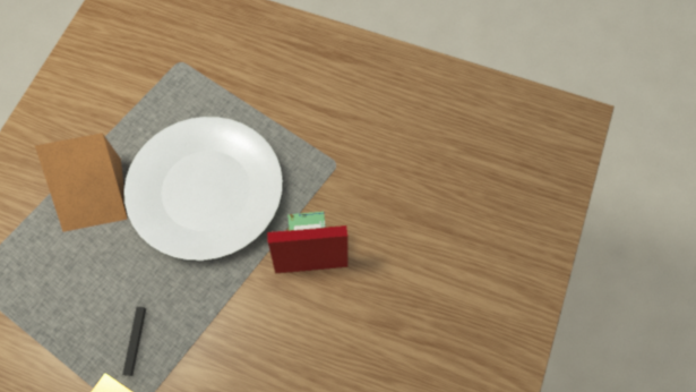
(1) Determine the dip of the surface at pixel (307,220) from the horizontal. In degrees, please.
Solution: 0
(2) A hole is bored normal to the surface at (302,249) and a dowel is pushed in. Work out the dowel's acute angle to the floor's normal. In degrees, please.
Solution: 80
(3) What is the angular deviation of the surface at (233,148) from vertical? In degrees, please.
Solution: 70
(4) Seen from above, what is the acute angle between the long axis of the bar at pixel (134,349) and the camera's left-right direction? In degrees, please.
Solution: 85
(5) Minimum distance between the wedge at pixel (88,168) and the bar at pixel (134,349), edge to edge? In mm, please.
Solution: 126
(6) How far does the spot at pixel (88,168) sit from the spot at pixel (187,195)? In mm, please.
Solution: 130
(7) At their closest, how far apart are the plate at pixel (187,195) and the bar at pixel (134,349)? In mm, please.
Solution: 73
